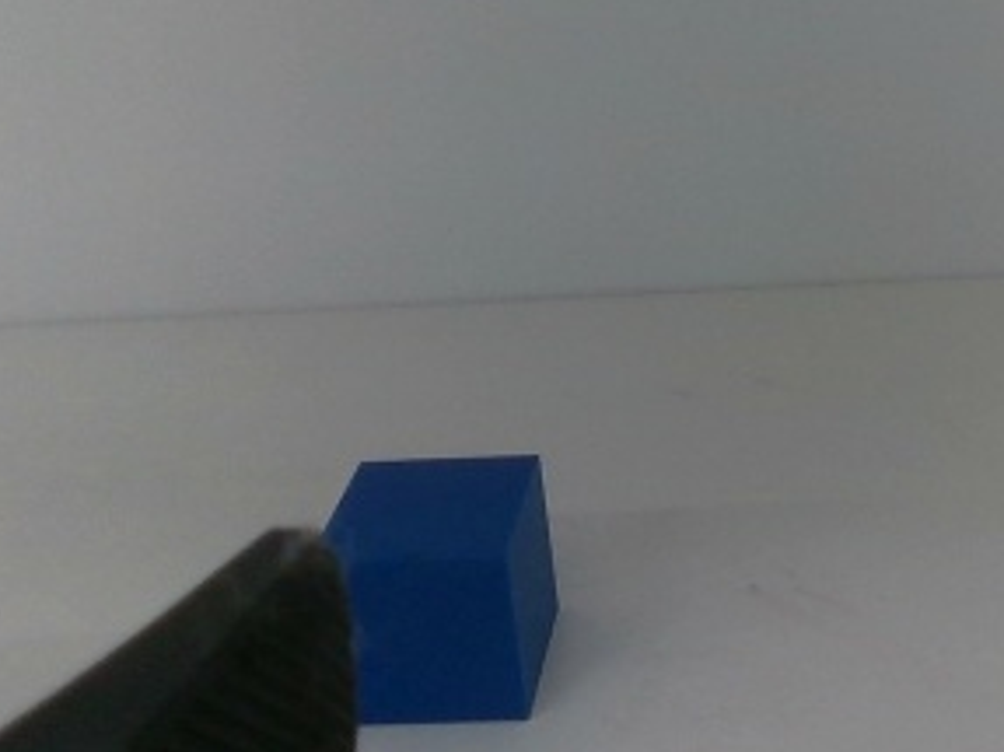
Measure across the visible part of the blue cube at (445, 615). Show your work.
Real span ~ 7.0 cm
Endpoints: (435, 458), (452, 723)
Span in pixels = sqrt((452 - 435)**2 + (723 - 458)**2) = 266 px
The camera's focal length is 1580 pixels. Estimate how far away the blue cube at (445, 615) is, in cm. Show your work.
Depth = focal length * real span / span in pixels = 1580 * 7.0 / 266 = 41.6 cm
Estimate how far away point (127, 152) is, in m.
0.668
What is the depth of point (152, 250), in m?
0.683
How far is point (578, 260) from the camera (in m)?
0.677
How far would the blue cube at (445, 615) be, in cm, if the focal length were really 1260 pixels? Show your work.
Depth = focal length * real span / span in pixels = 1260 * 7.0 / 266 = 33.2 cm
